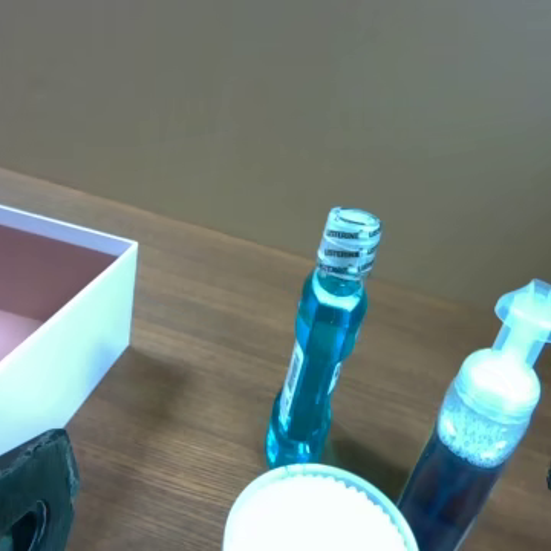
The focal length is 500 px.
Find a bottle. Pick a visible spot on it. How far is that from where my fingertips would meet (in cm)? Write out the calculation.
Where the fingertips would meet: at (325, 456), depth: about 9.5 cm
Bottle: at (495, 389), depth: about 24.5 cm
Forward = object depth - fingertip depth = 24.5 - 9.5 = 15.0 cm
Right of the fingertips: about 8.4 cm
Down from the fingertips: about 2.2 cm
Total distance = sqrt(forward^2 + right^2 + down^2) = sqrt(15.0^2 + 8.4^2 + 2.2^2) = 17.3 cm
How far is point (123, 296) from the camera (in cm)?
35.3
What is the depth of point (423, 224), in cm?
60.8
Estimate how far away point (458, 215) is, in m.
0.597
